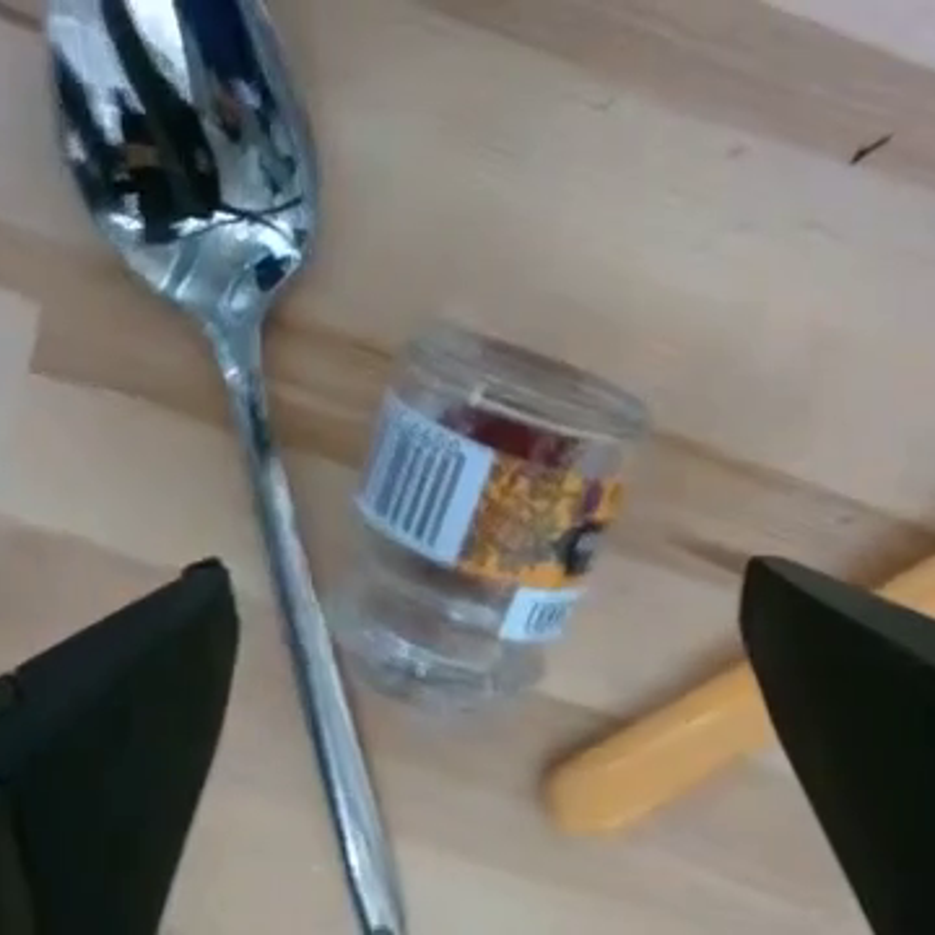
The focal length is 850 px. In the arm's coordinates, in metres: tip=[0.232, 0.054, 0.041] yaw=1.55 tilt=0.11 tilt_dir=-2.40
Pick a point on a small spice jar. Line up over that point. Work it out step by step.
Small spice jar: pixel (476, 531)
Where the gripper would land: (511, 566)
Gap right in the image ≈ -0.005 m
Gap up in the image ≈ 0.005 m
Image right, in the arm's axes = (cos(yaw), sin(yaw)) = (cos(1.55), sin(1.55)) = (0.021, 1.000)
Image up, in the arm's axes = (-sin(yaw), cos(yaw)) = (-1.000, 0.021)
Move = gap right · image right + gap up · image up = -0.005 · (0.021, 1.000) + 0.005 · (-1.000, 0.021) = (-0.005, -0.005) m
Goal = tip + move = (0.232, 0.054) + (-0.005, -0.005) = (0.227, 0.049) m
Distance to move = √((-0.005)² + (-0.005)²) = 0.007 m
Lined up before moving (within 0.02 m)? 0.007 < 0.02, so yes
